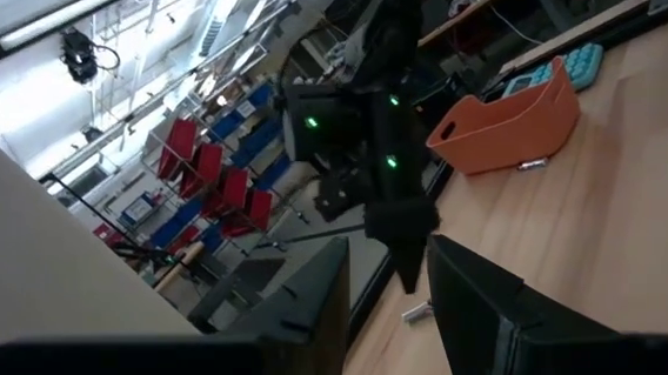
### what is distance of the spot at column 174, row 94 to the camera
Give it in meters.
4.710 m

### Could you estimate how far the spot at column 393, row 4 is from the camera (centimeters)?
34.9 cm

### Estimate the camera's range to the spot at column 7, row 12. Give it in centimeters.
283.7 cm

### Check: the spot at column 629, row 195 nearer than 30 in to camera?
Yes

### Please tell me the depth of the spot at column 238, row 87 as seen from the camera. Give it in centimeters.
482.7 cm

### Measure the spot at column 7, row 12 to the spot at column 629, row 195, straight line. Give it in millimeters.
3853 mm

